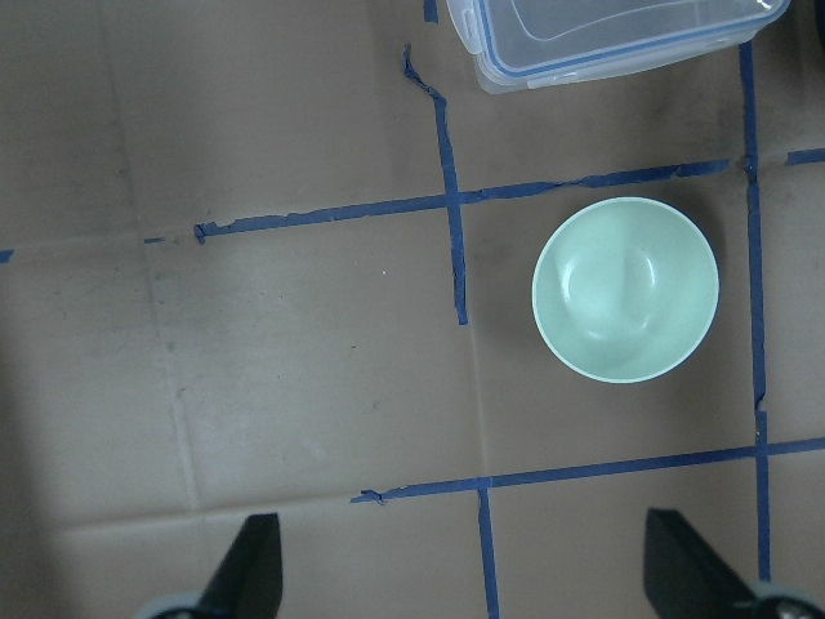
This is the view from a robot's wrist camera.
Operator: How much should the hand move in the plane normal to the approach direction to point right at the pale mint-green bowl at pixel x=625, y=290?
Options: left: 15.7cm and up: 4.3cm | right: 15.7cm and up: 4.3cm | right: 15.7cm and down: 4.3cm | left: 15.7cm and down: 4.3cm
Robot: right: 15.7cm and up: 4.3cm
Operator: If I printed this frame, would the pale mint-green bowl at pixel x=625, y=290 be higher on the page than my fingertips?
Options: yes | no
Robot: yes
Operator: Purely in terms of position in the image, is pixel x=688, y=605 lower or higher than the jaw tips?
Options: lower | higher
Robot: lower
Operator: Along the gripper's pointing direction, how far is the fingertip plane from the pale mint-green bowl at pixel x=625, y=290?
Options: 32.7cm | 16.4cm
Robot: 32.7cm
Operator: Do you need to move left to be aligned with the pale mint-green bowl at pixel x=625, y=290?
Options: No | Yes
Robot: No
